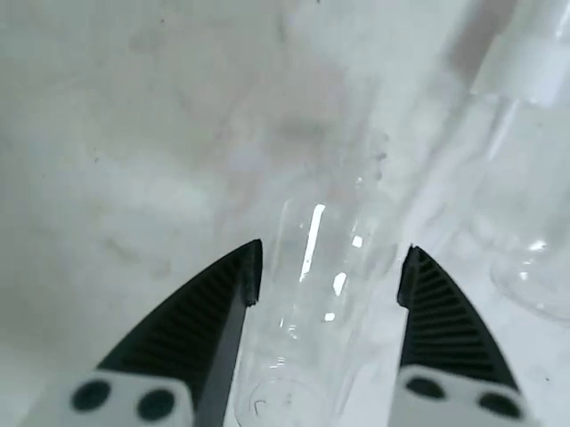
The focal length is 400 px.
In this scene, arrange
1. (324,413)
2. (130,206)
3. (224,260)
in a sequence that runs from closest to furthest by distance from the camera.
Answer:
(224,260)
(130,206)
(324,413)

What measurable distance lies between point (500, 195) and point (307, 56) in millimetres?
85

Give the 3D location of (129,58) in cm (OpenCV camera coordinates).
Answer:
(-5.3, -5.1, 13.2)

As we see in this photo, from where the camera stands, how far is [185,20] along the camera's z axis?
0.128m

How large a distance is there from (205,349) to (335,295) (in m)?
0.081

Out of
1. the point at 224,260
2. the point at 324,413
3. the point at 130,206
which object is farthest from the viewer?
the point at 324,413

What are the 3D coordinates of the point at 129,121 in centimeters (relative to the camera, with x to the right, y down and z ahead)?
(-5.6, -3.2, 13.8)

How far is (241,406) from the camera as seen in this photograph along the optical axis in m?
0.181

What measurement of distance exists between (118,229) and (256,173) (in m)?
0.057

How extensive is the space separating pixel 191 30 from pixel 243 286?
0.083 meters

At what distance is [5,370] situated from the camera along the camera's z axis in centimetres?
17.6

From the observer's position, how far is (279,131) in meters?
0.140

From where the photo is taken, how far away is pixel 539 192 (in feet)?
0.480

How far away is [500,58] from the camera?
0.127m

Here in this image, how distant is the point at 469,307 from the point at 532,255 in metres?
0.071

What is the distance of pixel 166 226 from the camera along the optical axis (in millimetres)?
152

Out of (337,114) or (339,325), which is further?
(339,325)

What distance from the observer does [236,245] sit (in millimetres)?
155

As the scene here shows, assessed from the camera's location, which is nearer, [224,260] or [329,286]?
[224,260]

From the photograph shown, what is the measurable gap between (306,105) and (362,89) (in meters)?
0.019

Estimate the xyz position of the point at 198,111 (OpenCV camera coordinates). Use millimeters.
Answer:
(-33, -35, 137)

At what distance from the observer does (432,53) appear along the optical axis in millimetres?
131
